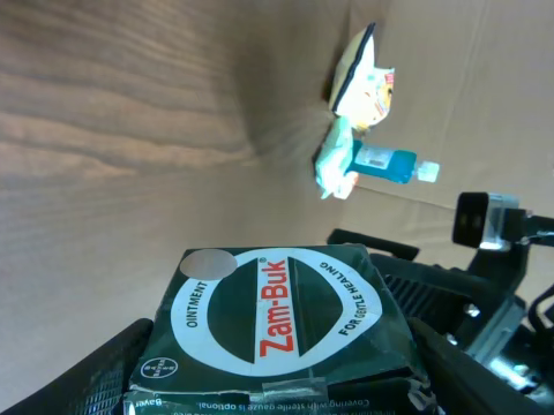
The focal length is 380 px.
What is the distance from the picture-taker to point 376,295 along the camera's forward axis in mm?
102

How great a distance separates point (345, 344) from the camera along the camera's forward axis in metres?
0.087

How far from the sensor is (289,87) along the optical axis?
441 mm

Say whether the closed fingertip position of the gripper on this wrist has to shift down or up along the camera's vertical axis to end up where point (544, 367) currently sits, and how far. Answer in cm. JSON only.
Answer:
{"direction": "down", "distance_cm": 7.6}

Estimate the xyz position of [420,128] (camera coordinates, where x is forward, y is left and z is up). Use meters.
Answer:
(0.798, -0.304, 0.168)

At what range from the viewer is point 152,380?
7.5 centimetres

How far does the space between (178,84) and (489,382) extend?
10.41 inches

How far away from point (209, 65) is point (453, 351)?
28.1 cm

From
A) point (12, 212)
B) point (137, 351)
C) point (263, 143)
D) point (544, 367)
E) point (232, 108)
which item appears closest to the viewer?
point (137, 351)

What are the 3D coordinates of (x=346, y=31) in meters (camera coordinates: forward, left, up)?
(0.577, -0.107, 0.271)

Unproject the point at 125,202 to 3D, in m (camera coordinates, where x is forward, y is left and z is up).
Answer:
(0.256, 0.104, 0.004)

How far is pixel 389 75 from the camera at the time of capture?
636 millimetres

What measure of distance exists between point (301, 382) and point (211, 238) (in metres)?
0.302

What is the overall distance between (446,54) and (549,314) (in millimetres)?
636

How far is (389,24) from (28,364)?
82.4 centimetres

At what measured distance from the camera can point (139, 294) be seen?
0.293m

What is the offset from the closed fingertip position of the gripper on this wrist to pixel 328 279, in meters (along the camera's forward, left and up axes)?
(0.014, -0.017, 0.013)

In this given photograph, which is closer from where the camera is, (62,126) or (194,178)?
(62,126)

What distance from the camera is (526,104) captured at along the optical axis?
2.384 feet

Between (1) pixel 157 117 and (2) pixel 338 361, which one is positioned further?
(1) pixel 157 117

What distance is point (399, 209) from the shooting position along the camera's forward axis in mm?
846

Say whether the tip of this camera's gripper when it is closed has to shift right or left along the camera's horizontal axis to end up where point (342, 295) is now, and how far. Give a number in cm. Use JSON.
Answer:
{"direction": "right", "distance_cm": 2.0}

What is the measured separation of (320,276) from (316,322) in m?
0.019

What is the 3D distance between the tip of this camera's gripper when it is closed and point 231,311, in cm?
1.2

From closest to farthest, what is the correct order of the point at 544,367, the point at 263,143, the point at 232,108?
the point at 544,367, the point at 232,108, the point at 263,143

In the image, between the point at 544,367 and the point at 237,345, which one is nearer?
the point at 237,345

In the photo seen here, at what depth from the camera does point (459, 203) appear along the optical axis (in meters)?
0.288
